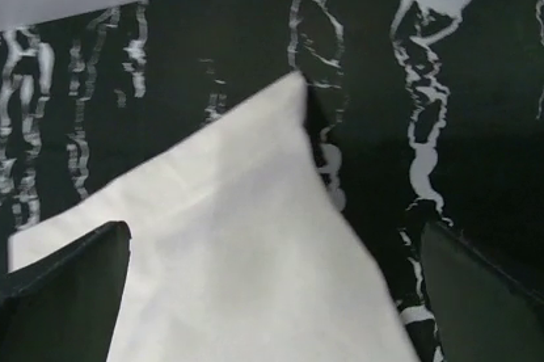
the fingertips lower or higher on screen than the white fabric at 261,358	higher
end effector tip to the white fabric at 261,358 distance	2.8 in
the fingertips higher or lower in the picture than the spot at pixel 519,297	higher
